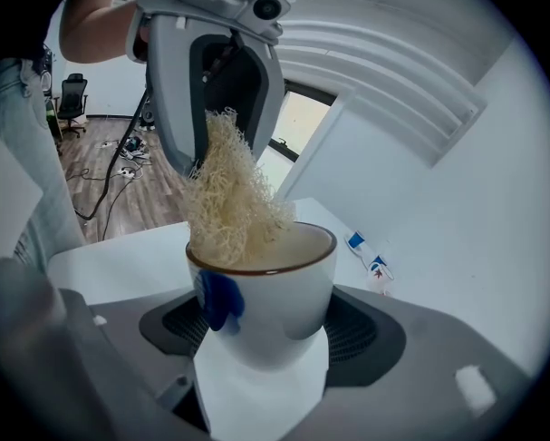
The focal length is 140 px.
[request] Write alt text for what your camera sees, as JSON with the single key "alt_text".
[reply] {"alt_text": "Fisheye view of a gripper holding a tangled, pale tan fibrous bundle at a white cup with a brown rim and a blue design, in a white-walled room."}
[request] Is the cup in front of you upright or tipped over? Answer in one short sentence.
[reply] The cup is upright.
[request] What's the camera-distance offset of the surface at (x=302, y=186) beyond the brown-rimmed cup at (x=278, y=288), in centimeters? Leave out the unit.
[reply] 137.6
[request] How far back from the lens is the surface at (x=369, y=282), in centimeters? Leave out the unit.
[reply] 45.8
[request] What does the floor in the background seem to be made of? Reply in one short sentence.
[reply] The floor looks like wood or wood-effect planks.
